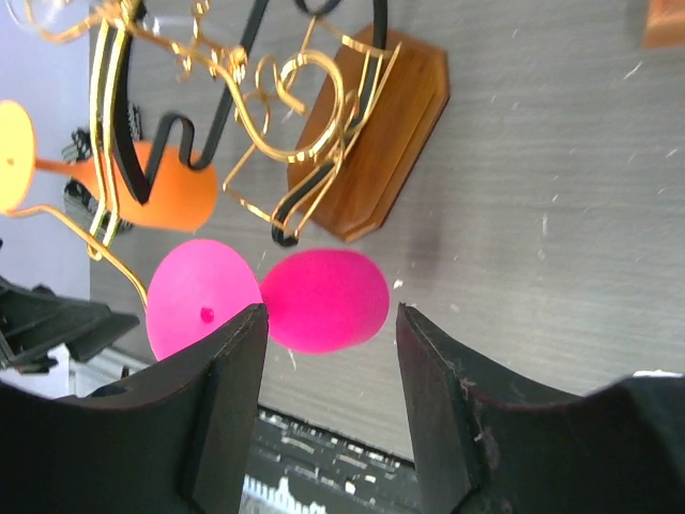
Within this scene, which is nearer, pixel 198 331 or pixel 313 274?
pixel 198 331

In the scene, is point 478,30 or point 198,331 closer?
point 198,331

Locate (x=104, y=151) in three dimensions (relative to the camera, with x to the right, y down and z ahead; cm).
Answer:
(-12.9, -6.1, 23.2)

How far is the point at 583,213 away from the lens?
1.174 feet

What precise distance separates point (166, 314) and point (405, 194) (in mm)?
289

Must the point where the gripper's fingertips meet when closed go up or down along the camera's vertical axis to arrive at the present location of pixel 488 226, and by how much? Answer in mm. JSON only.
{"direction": "up", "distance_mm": 51}

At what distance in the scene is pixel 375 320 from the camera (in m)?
0.32

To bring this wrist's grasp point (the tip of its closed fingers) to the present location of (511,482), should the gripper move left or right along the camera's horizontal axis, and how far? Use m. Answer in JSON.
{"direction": "right", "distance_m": 0.027}

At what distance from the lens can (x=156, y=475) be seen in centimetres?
6.3

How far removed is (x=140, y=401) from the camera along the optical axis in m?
0.07

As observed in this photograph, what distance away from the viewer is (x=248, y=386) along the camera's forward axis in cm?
11.8

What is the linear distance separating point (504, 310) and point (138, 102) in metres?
0.60

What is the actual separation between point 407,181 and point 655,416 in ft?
1.36

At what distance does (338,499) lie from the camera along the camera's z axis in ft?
1.67

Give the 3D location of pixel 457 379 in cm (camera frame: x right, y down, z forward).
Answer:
(2.4, 2.3, 8.2)

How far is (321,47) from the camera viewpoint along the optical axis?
0.47 m

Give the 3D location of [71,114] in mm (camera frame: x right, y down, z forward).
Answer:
(-474, -264, 743)

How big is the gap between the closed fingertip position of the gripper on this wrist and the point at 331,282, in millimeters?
134

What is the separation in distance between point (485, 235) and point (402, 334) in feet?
0.97

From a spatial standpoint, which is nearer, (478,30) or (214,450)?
(214,450)

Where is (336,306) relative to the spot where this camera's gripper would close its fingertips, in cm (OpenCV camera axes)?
(0.2, 1.2, 13.2)

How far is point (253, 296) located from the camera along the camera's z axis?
19.9 cm

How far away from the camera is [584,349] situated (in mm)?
365

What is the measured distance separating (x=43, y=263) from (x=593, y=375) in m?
0.84

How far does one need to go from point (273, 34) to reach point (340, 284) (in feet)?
1.22

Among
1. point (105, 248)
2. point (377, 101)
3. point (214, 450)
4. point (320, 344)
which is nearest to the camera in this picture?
point (214, 450)

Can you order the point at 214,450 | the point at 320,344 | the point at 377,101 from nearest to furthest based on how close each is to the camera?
the point at 214,450 → the point at 320,344 → the point at 377,101
